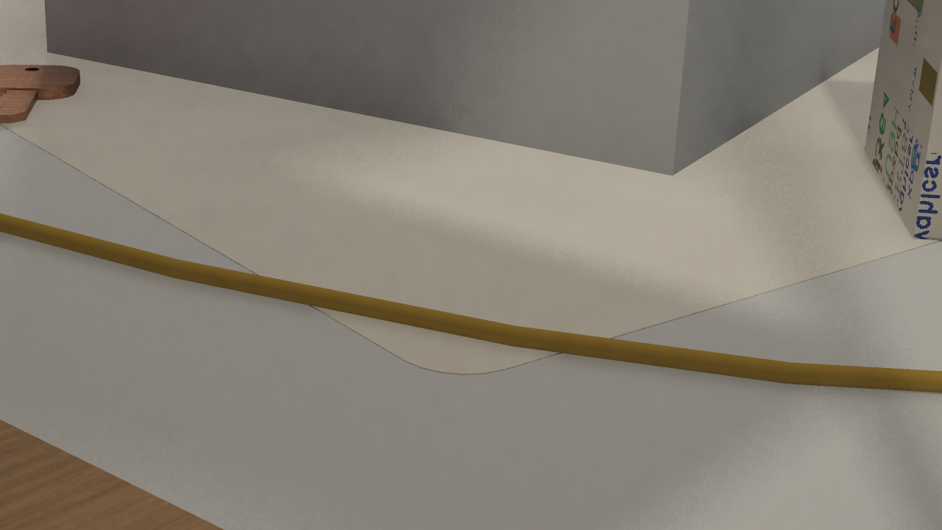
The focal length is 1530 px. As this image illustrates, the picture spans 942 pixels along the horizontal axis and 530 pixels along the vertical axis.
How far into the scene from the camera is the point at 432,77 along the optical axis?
0.39 m

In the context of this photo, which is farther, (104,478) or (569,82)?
(569,82)

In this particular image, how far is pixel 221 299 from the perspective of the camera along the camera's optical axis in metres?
0.28

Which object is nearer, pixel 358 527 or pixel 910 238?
pixel 358 527

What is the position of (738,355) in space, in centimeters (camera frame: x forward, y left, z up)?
(25.9, -4.5, -1.5)

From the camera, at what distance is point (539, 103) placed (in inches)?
14.92

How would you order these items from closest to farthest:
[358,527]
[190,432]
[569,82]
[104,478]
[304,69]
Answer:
[104,478], [358,527], [190,432], [569,82], [304,69]

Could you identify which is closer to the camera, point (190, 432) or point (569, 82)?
point (190, 432)

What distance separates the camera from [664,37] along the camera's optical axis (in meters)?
0.36

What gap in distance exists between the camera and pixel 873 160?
0.38 metres

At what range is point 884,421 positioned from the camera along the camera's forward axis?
0.808ft

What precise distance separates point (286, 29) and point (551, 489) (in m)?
0.22

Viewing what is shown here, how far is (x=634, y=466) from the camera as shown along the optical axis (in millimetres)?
228

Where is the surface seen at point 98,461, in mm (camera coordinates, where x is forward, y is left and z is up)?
(222, 54, -28)

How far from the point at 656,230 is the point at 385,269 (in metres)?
0.06

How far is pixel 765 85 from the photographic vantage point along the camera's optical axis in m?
0.42

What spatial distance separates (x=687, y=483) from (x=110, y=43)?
0.28 meters

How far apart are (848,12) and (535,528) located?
30.9cm

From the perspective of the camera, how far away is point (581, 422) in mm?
241

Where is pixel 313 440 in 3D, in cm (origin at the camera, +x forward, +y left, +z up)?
(23.1, 2.4, -2.6)

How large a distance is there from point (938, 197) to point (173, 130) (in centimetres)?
18.4

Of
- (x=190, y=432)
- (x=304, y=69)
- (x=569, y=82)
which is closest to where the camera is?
(x=190, y=432)

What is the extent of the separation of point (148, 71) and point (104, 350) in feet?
0.64
